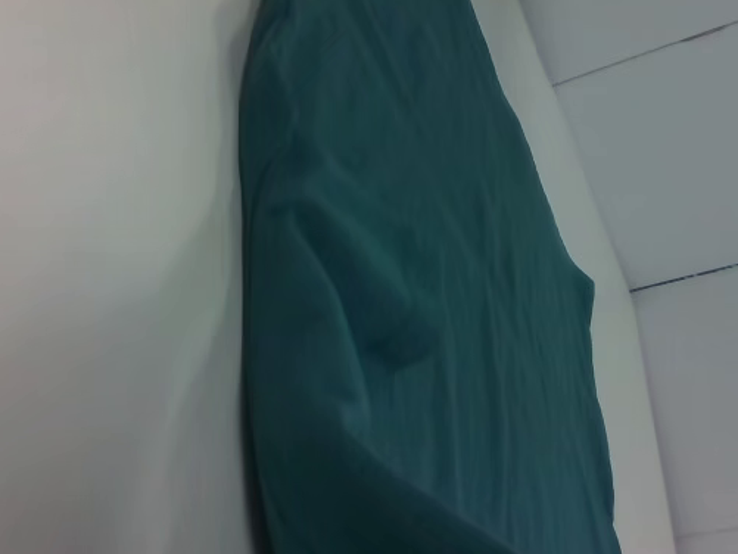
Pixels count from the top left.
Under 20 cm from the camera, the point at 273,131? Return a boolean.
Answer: False
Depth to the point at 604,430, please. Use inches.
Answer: 29.0 in
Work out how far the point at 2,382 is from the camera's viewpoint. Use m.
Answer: 0.165 m
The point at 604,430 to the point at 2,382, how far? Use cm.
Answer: 63.5 cm
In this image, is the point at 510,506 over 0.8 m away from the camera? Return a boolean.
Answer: False
